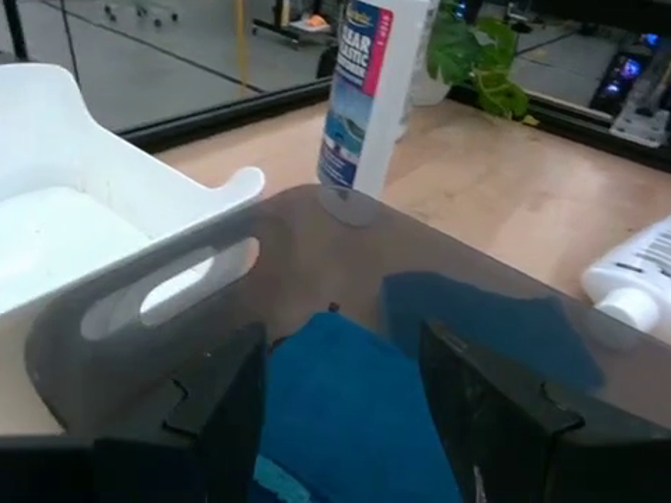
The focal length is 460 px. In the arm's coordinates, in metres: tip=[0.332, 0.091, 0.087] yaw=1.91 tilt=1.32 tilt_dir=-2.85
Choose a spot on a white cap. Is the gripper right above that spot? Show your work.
White cap: at (628, 305)
Going straight down, the gripper lands at: (311, 426)
Offset right in the picture ≈ 0.186 m
Offset up in the picture ≈ 0.112 m
Picture right, in the arm's axes = (cos(yaw), sin(yaw)) = (cos(1.91), sin(1.91)) = (-0.333, 0.943)
Picture up, in the arm's axes = (-sin(yaw), cos(yaw)) = (-0.943, -0.333)
Move = offset right × picture right + offset up × picture up = 0.186 × (-0.333, 0.943) + 0.112 × (-0.943, -0.333) = (-0.168, 0.138) m
New position = tip + move = (0.332, 0.091) + (-0.168, 0.138) = (0.164, 0.229) m
Distance to move = √((-0.168)² + 0.138²) = 0.217 m
Lined up (within 0.02 m)? 0.217 ≥ 0.02, so no
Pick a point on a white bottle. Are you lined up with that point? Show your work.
White bottle: at (663, 284)
Going straight down, the gripper lands at: (311, 426)
Offset right in the picture ≈ 0.213 m
Offset up in the picture ≈ 0.126 m
Picture right, in the arm's axes = (cos(yaw), sin(yaw)) = (cos(1.91), sin(1.91)) = (-0.333, 0.943)
Picture up, in the arm's axes = (-sin(yaw), cos(yaw)) = (-0.943, -0.333)
Move = offset right × picture right + offset up × picture up = 0.213 × (-0.333, 0.943) + 0.126 × (-0.943, -0.333) = (-0.190, 0.159) m
New position = tip + move = (0.332, 0.091) + (-0.190, 0.159) = (0.142, 0.250) m
Distance to move = √((-0.190)² + 0.159²) = 0.248 m
Lined up (within 0.02 m)? 0.248 ≥ 0.02, so no
